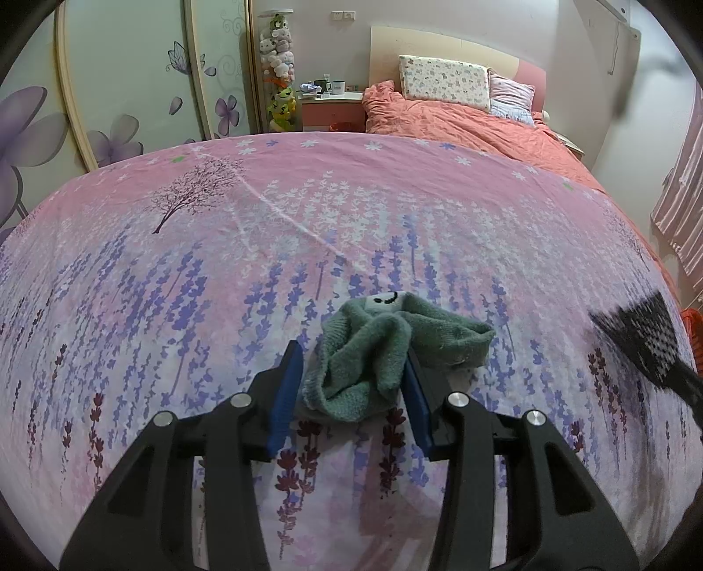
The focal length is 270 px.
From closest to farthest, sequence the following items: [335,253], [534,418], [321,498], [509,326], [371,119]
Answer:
[534,418]
[321,498]
[509,326]
[335,253]
[371,119]

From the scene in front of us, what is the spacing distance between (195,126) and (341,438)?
1522 millimetres

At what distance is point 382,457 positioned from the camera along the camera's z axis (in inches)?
3.88

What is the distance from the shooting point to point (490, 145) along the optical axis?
103.9 cm

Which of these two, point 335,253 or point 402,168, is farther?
point 402,168

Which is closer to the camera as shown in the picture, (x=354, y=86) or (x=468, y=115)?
(x=468, y=115)

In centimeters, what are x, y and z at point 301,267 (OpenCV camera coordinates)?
(-3.0, -1.2, 16.4)

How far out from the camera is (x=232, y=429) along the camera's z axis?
2.43 inches

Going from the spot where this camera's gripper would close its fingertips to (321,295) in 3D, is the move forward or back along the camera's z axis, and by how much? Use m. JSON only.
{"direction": "forward", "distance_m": 0.021}

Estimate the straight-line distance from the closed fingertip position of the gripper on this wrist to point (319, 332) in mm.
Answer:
20

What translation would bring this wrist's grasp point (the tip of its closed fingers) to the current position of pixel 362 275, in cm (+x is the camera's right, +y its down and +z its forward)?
(0.7, -4.1, 3.1)

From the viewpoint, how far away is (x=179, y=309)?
14.1 centimetres

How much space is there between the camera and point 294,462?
0.096m

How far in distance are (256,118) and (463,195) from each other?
213.0cm

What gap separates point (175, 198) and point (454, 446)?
29.1cm

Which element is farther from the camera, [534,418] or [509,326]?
[509,326]

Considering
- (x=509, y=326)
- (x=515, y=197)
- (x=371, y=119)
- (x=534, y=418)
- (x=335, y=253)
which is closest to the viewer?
(x=534, y=418)

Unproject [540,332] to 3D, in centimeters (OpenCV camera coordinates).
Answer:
(11.9, 2.9, 13.7)

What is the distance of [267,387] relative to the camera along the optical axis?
8.3 centimetres

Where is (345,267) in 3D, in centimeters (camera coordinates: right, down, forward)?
(-0.3, -1.2, 16.5)

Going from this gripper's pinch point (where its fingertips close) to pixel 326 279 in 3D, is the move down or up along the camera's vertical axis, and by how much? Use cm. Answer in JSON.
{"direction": "up", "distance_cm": 3.9}

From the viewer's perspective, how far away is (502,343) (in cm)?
13.4

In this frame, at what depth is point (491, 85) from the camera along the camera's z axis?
1388mm

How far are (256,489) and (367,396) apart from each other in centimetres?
6.5

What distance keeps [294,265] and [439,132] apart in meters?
1.189

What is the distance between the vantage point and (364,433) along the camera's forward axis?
105 millimetres

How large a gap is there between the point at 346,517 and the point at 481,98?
2165mm
